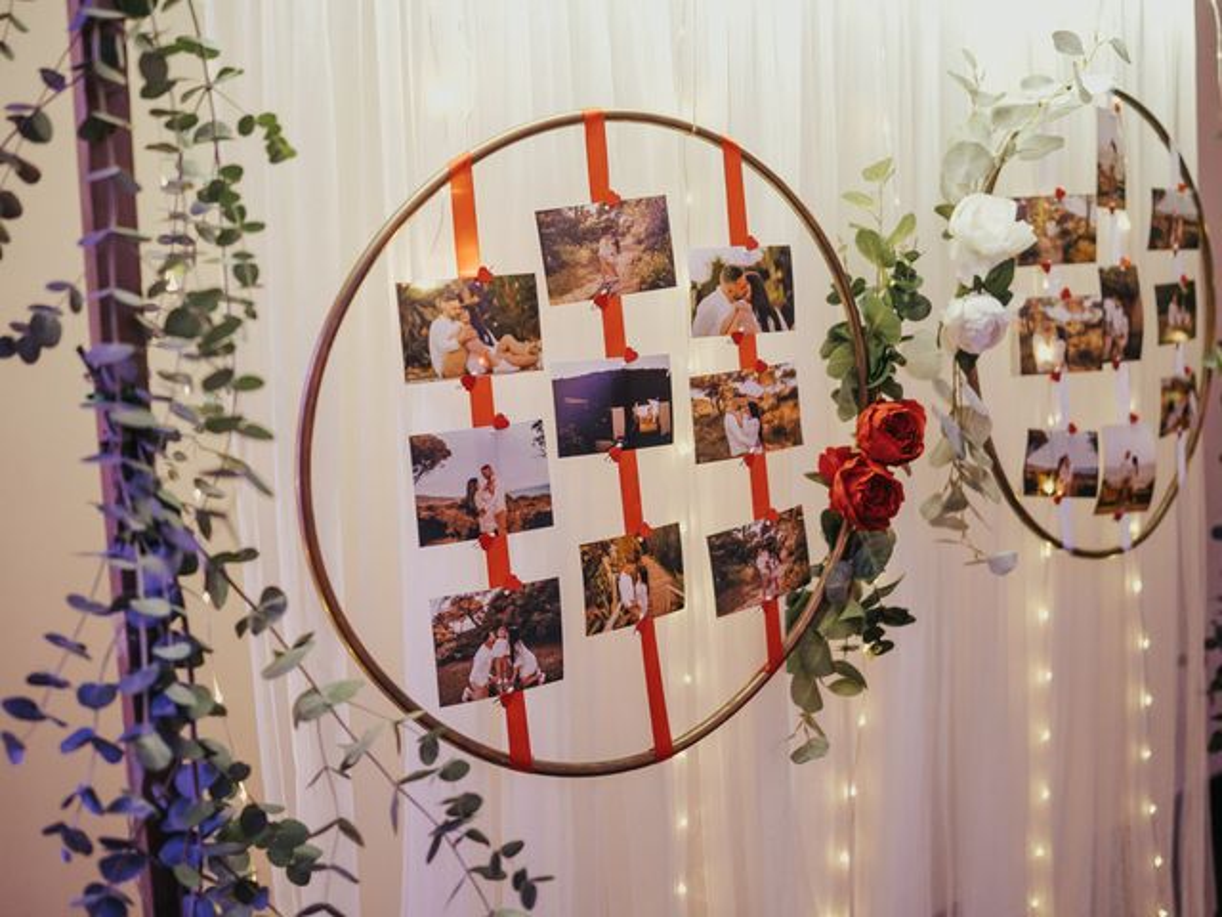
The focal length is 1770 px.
Q: Let me know the depth of the large gold hoop at (314, 404).
A: About 1.68 meters.
Q: Report the point-to-point distance between the red ribbon strip at (489, 417) and the photo of bride and groom at (470, 327).
A: About 0.09 meters.
Q: Estimate the distance from the camera to the red ribbon strip at (489, 417).
A: About 1.78 meters.
Q: Determine whether point (638, 25) is located at a distance greater than 0.9 meters from the camera.
A: Yep.
